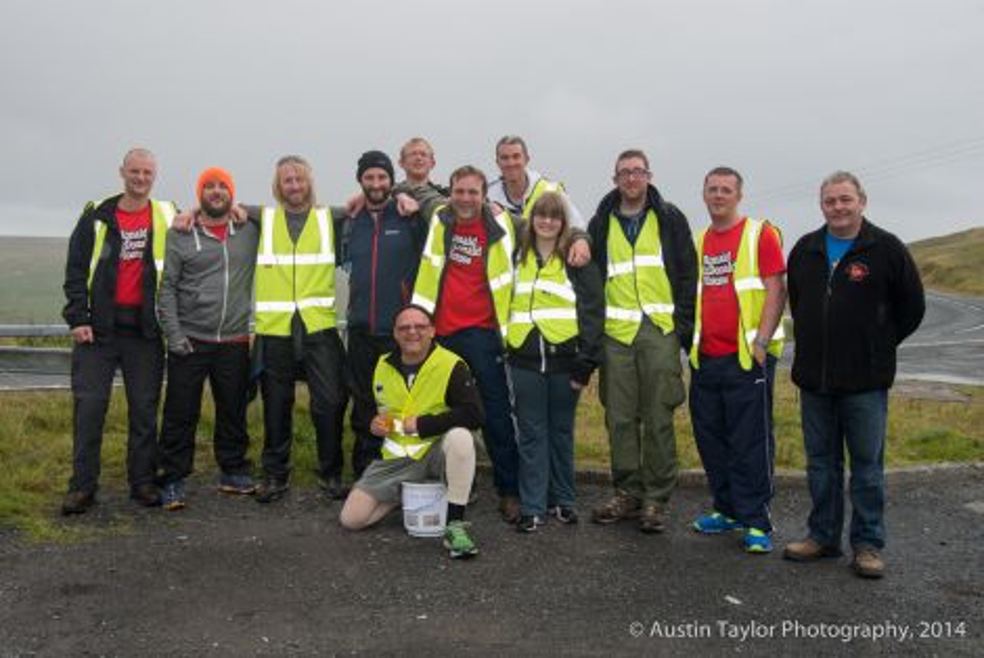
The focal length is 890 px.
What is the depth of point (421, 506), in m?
5.781
